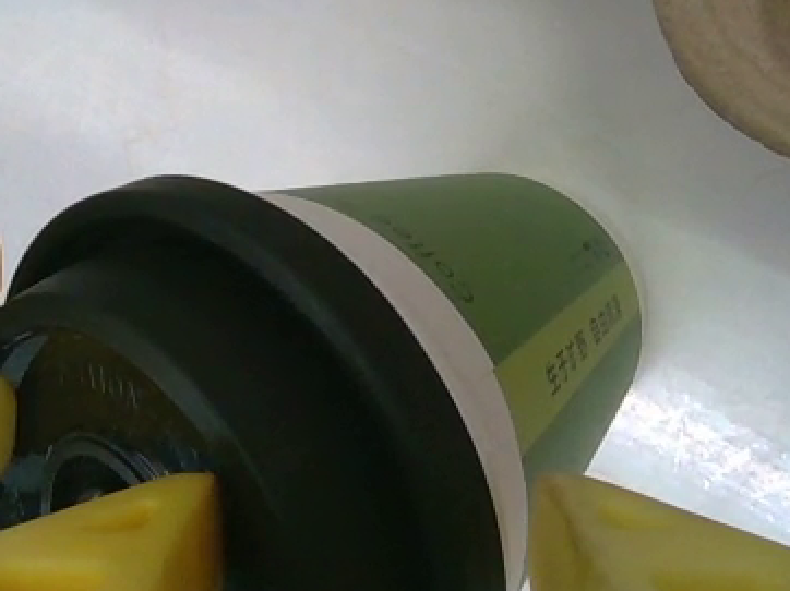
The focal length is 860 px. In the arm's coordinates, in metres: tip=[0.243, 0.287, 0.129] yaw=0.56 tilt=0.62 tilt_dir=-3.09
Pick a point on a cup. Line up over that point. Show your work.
Cup: at (483, 275)
Spot straight below the gripper: (409, 490)
Offset right in the image ≈ -0.009 m (measured in the arm's xy plane; from this camera angle, the point appears right of the landing spot)
Offset up in the image ≈ 0.016 m
Image right, in the arm's axes = (cos(yaw), sin(yaw)) = (cos(0.56), sin(0.56)) = (0.847, 0.531)
Image up, in the arm's axes = (-sin(yaw), cos(yaw)) = (-0.531, 0.847)
Move = offset right · image right + offset up · image up = -0.009 · (0.847, 0.531) + 0.016 · (-0.531, 0.847) = (-0.016, 0.009) m
New position = tip + move = (0.243, 0.287) + (-0.016, 0.009) = (0.227, 0.296) m
Length of the move = √((-0.016)² + 0.009²) = 0.018 m
Lined up already (within 0.02 m)? 0.018 < 0.02, so yes
